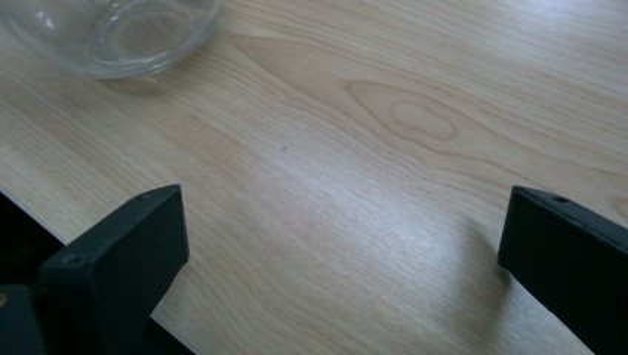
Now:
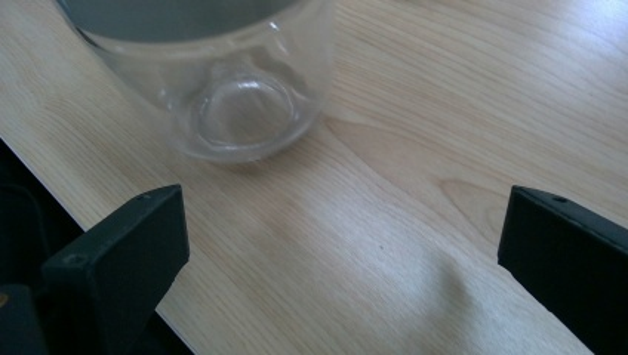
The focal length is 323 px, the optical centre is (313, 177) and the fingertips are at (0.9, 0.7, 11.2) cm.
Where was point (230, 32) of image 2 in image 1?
out of view
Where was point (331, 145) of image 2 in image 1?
[236, 60]
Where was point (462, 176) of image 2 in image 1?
[369, 77]
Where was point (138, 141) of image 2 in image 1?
[30, 73]
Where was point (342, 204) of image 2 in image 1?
[246, 113]
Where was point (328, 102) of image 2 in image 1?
[233, 20]
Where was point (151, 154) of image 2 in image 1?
[45, 85]
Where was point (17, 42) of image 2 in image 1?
out of view
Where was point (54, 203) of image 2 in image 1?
out of view
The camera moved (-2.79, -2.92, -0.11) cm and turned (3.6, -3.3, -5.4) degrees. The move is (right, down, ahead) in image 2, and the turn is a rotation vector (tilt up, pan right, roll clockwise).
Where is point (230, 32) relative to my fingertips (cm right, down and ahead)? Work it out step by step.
Match in image 1: out of view, so can't triangulate
Depth by eye ≈ 11.5 cm
Right of the camera = (x - centre x) * depth / focal length = (230 - 313) * 11.5 / 323 = -3.0 cm
Down from the camera = (y - centre y) * depth / focal length = (32 - 177) * 11.5 / 323 = -5.2 cm
From the fingertips = (right, down, depth) - fingertips = (-3.0, -5.2, 11.5) - (0.9, 0.7, 11.2) = (-3.9, -5.9, 0.3) cm
Between the fingers? no
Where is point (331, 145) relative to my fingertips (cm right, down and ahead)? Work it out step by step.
Match in image 1: (236, 60)
Lens distortion: small
With the camera's turn undone = (236, 60) rotated by (-3.6, 3.3, 5.4) degrees = (267, 78)
Parallax in y = 78 - 145 = -67 px
Pixels from centre = 78 - 177 = -99 px
Depth = (focal length * move down - pixels from centre * move ahead) / parallax = (323 * (-2.92) - (-99) * (-0.11)) / (-67) = (-943.16 - 10.89) / (-67) = -954.05 / (-67) = 14.2 cm
Right of the camera = (x - centre x) * depth / focal length = (331 - 313) * 14.2 / 323 = 0.8 cm
Down from the camera = (y - centre y) * depth / focal length = (145 - 177) * 14.2 / 323 = -1.4 cm
From the fingertips = (right, down, depth) - fingertips = (0.8, -1.4, 14.2) - (0.9, 0.7, 11.2) = (-0.1, -2.1, 3.0) cm
Between the fingers? no
